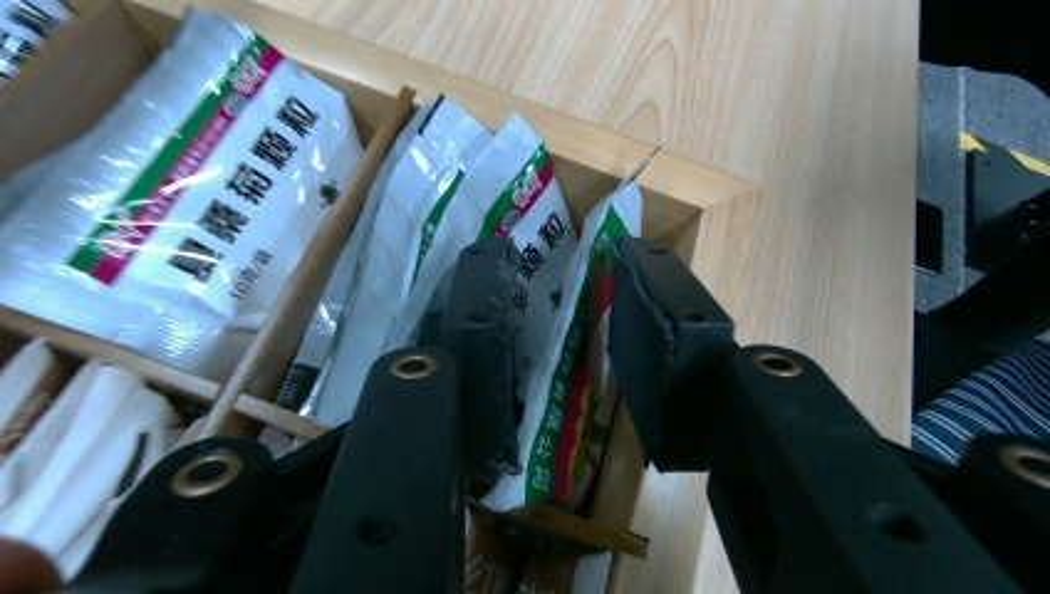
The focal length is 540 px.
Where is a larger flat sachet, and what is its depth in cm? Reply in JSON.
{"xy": [196, 223], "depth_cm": 10.1}
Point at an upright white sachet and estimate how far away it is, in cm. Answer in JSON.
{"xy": [570, 372], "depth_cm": 9.2}
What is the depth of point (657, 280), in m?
0.081
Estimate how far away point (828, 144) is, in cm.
22.9
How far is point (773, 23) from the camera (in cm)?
25.5
